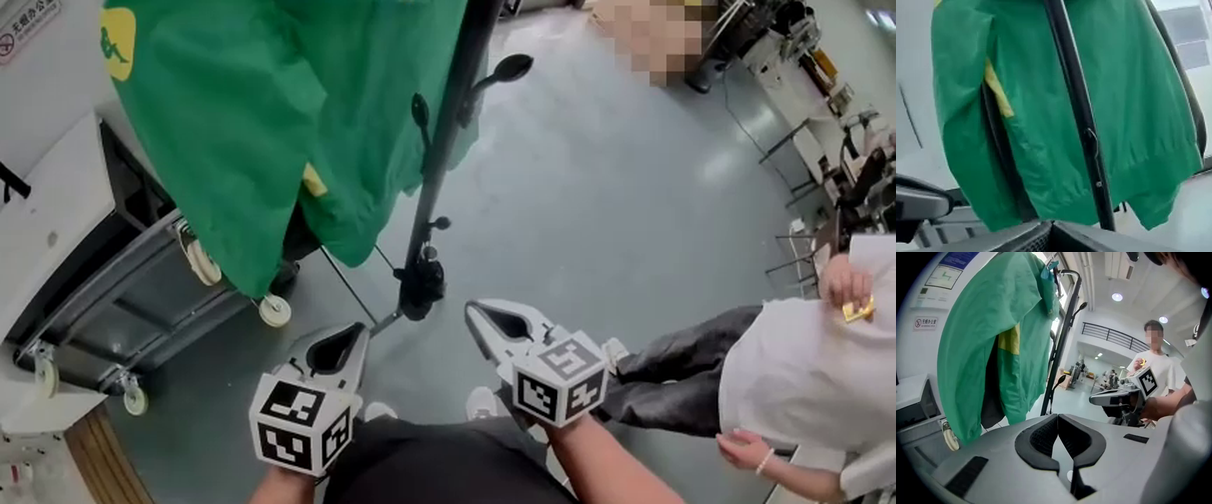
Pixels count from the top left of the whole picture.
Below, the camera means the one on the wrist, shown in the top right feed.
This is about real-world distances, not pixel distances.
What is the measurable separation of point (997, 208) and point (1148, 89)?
42.3 cm

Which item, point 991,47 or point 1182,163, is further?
point 1182,163

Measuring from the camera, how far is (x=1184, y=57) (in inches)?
49.76

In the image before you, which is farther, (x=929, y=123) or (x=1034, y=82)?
(x=929, y=123)

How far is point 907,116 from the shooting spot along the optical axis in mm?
1318

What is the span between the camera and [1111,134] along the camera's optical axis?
34.3cm

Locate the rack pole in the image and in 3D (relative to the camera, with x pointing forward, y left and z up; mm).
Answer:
(1062, 52), at (211, -10, 92)

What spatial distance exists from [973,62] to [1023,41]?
0.342 ft

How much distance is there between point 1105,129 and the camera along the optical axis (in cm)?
34.1

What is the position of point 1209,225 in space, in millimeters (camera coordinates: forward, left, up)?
(839, -1028, -645)

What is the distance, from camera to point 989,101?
1.029 feet

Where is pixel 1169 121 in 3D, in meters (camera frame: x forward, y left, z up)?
(0.334, -0.241, 0.012)

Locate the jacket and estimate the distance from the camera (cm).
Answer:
(1044, 87), 34.1 cm

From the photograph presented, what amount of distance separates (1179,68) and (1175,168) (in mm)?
256

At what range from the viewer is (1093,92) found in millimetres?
332

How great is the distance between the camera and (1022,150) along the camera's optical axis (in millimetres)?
314

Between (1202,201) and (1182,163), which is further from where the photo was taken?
(1202,201)

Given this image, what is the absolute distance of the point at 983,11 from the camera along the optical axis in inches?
11.33

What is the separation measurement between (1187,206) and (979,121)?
152.2 centimetres
